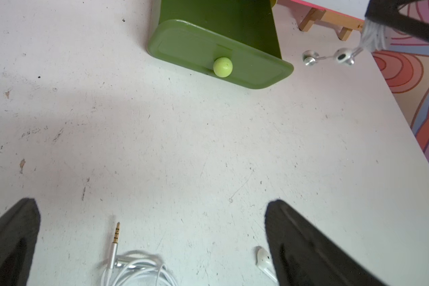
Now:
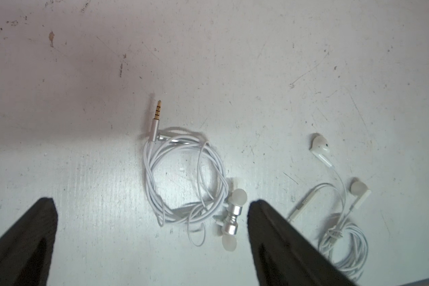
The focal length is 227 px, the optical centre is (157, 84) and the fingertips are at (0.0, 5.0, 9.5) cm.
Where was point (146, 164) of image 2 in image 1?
out of view
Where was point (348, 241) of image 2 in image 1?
out of view
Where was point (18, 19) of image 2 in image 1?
out of view
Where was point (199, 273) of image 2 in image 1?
out of view
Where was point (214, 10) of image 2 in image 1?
[163, 138]
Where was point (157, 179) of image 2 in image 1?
out of view
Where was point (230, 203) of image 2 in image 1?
out of view
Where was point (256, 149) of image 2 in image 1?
[209, 268]
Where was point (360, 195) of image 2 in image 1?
out of view
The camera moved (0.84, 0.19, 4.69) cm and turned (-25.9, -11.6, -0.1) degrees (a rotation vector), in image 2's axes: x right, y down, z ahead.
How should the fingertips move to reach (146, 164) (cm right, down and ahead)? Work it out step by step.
Match in image 1: out of view, so can't triangulate
Estimated depth: about 17.8 cm
Right of the camera: about -0.9 cm
Down from the camera: about 5.9 cm
Offset = (right, down, depth) - fingertips = (-0.9, 5.9, 17.8) - (0.0, 5.0, 9.5) = (-0.9, 0.9, 8.3) cm
Between the fingers? no
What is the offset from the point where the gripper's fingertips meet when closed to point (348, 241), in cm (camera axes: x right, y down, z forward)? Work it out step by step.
Match in image 1: out of view, so can't triangulate
Estimated depth: about 22.6 cm
Right of the camera: about 19.1 cm
Down from the camera: about 14.7 cm
Offset = (right, down, depth) - fingertips = (19.1, 14.7, 22.6) - (0.0, 5.0, 9.5) = (19.1, 9.7, 13.1) cm
Between the fingers? no
